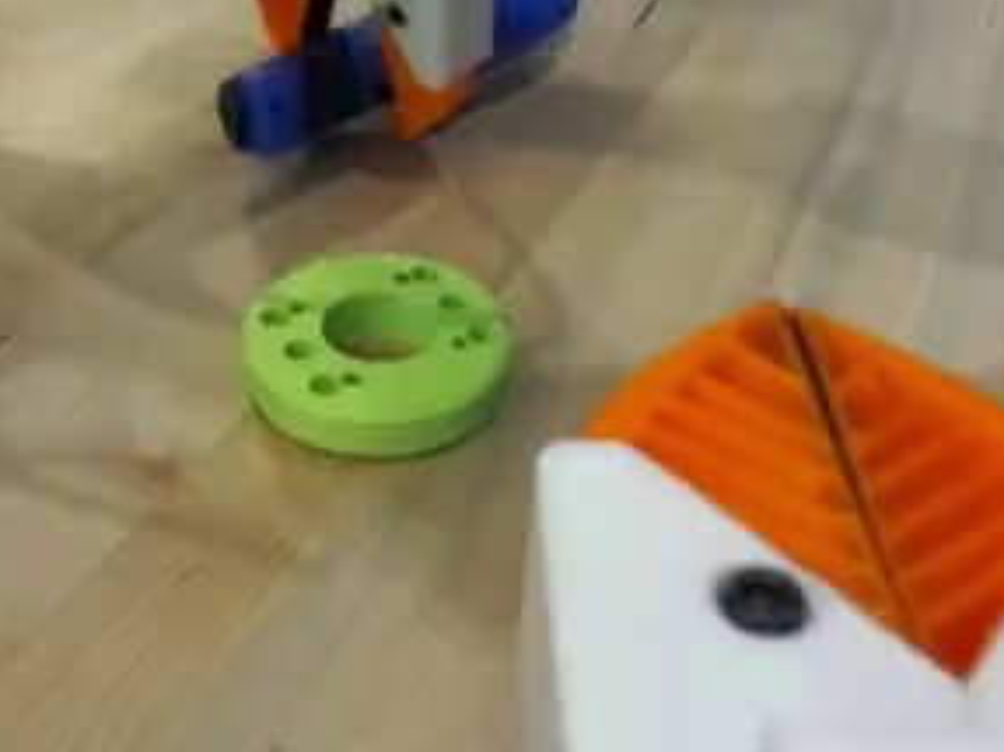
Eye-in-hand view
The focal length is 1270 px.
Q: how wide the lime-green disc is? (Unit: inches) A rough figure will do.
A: 3 inches
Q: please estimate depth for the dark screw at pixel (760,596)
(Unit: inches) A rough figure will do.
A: 5 inches
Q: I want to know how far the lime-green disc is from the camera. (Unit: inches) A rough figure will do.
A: 17 inches
